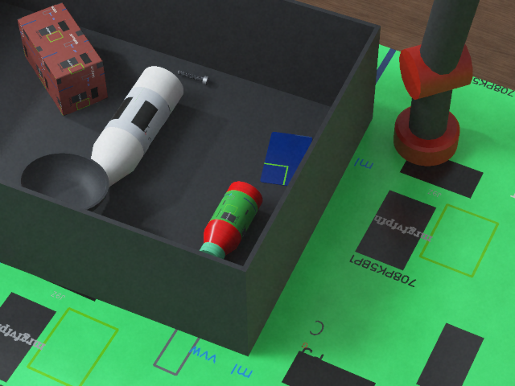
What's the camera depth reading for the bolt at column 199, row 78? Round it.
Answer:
6 feet.
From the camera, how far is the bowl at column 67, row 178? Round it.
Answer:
5 feet.
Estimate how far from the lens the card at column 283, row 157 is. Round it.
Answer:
6 feet.
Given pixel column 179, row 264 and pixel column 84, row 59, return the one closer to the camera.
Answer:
Pixel column 179, row 264.
